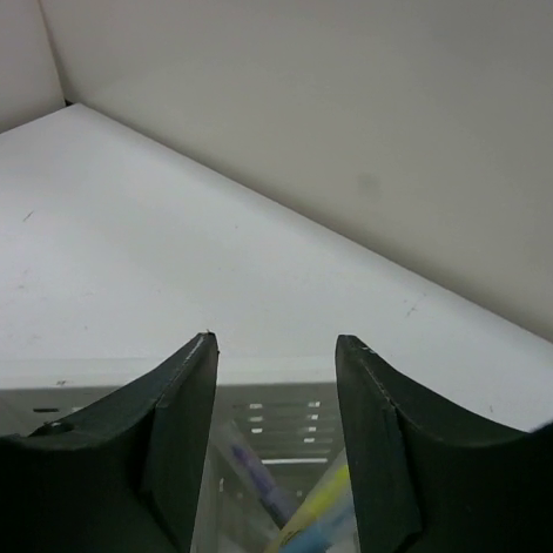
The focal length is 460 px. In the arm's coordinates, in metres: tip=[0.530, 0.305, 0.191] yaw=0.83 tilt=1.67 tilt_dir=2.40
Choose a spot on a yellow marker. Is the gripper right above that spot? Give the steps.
Yellow marker: at (329, 493)
Spot straight below the gripper: (269, 472)
Error right in the picture: about 0.025 m
Error up in the picture: about -0.016 m
Picture right, in the arm's axes = (cos(yaw), sin(yaw)) = (cos(0.83), sin(0.83)) = (0.675, 0.738)
Picture up, in the arm's axes = (-sin(yaw), cos(yaw)) = (-0.738, 0.675)
Move = error right * picture right + error up * picture up = 0.025 * (0.675, 0.738) + (-0.016) * (-0.738, 0.675) = (0.029, 0.008) m
Goal = tip + move = (0.530, 0.305) + (0.029, 0.008) = (0.559, 0.313) m
Distance to move = sqrt(0.029^2 + 0.008^2) = 0.030 m
Lined up (within 0.02 m)? 0.030 >= 0.02, so no
